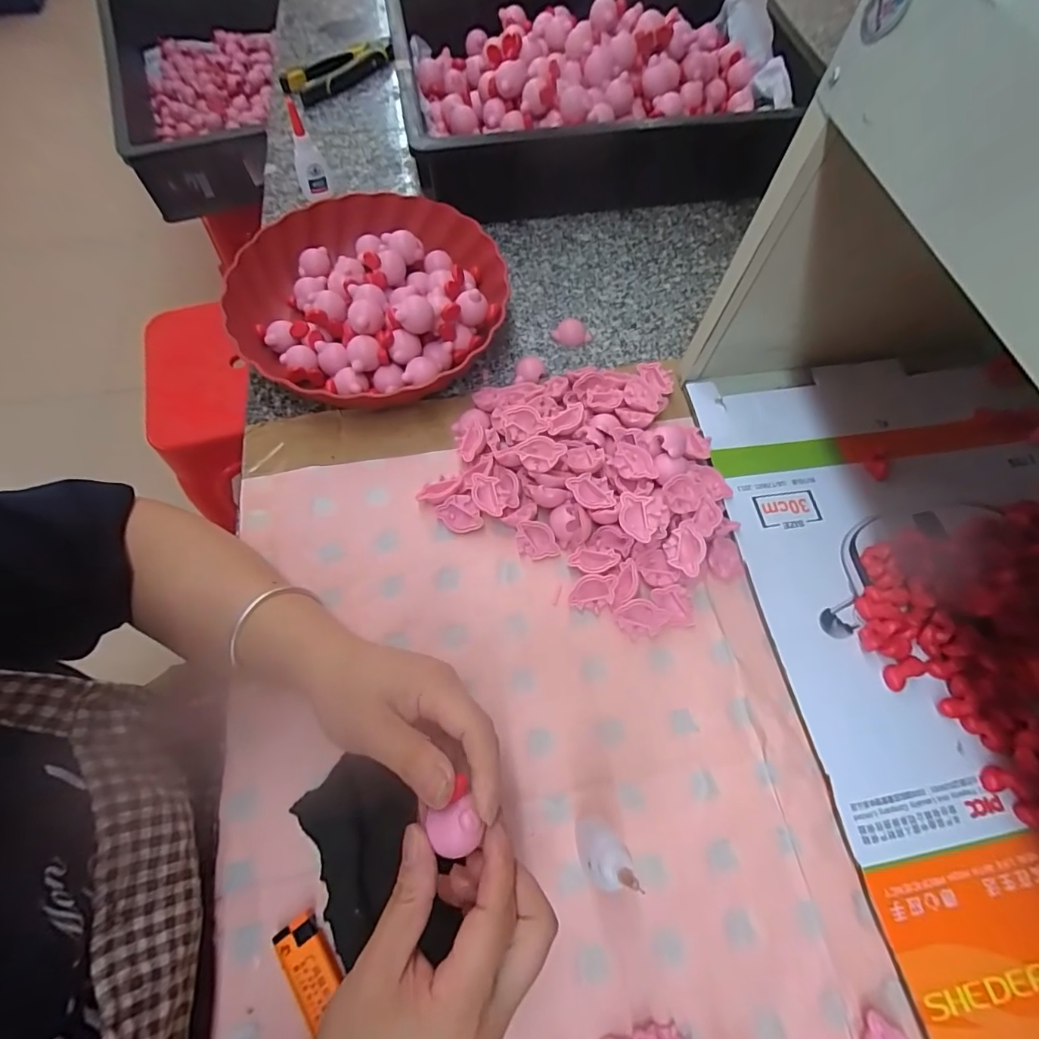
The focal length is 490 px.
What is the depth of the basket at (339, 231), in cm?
45.3
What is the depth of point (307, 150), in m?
0.503
